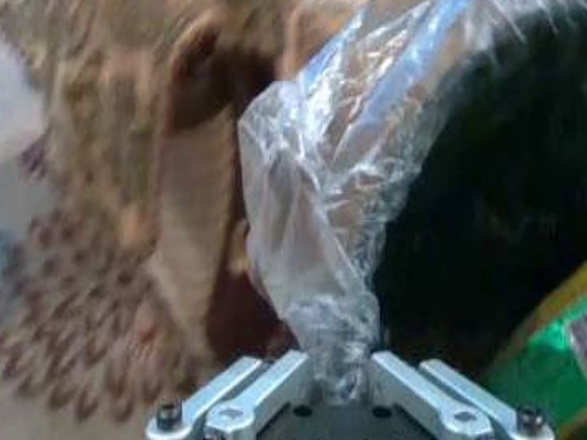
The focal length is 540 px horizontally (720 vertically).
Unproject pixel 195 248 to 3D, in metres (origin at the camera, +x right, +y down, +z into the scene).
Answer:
(-0.179, 0.038, 0.996)

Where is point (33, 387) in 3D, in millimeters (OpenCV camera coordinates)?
(-496, 238, 1051)

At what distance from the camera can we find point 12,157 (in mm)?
1437

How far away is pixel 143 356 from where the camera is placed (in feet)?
3.630

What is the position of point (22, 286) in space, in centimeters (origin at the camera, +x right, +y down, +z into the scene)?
(-59.0, 10.7, 118.5)

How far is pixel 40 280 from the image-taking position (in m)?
1.200

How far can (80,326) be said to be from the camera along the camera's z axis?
1.136m

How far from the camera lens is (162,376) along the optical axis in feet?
3.559

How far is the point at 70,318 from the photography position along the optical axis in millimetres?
1150

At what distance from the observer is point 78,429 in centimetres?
101.3

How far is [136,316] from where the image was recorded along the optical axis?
116.4 centimetres

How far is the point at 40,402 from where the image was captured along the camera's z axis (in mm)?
1034
